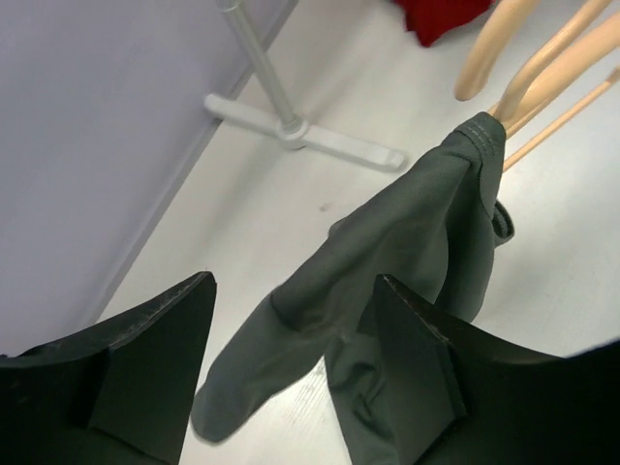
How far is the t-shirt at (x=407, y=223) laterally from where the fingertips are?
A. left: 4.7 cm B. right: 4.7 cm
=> B
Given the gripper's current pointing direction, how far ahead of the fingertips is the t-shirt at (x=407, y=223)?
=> 2.2 cm
